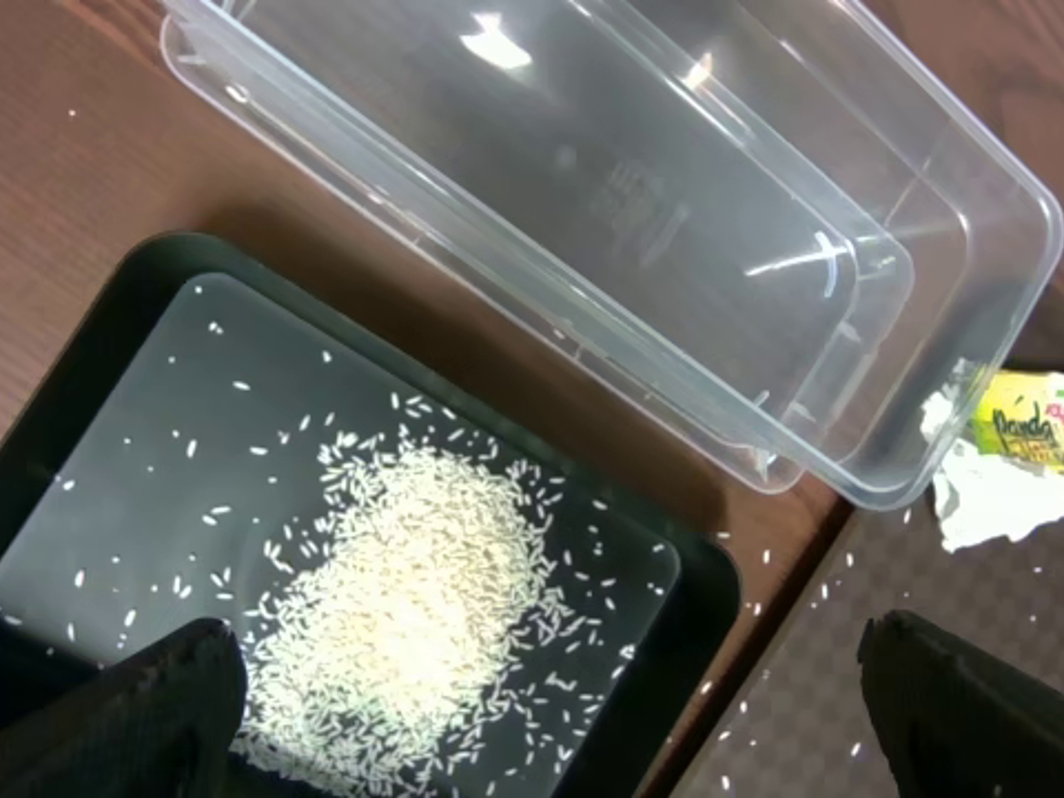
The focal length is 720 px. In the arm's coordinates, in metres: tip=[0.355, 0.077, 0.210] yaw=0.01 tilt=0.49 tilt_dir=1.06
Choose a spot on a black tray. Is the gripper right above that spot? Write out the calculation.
Black tray: pixel (89, 499)
Where the gripper would land: (411, 463)
Offset right in the image ≈ -0.121 m
Offset up in the image ≈ -0.012 m
Image right, in the arm's axes = (cos(yaw), sin(yaw)) = (cos(0.01), sin(0.01)) = (1.000, 0.010)
Image up, in the arm's axes = (-sin(yaw), cos(yaw)) = (-0.010, 1.000)
Move = offset right * image right + offset up * image up = -0.121 * (1.000, 0.010) + (-0.012) * (-0.010, 1.000) = (-0.121, -0.013) m
Goal = tip + move = (0.355, 0.077) + (-0.121, -0.013) = (0.234, 0.064) m
Length of the move = sqrt((-0.121)^2 + (-0.013)^2) = 0.122 m
Lined up (within 0.02 m)? 0.122 >= 0.02, so no
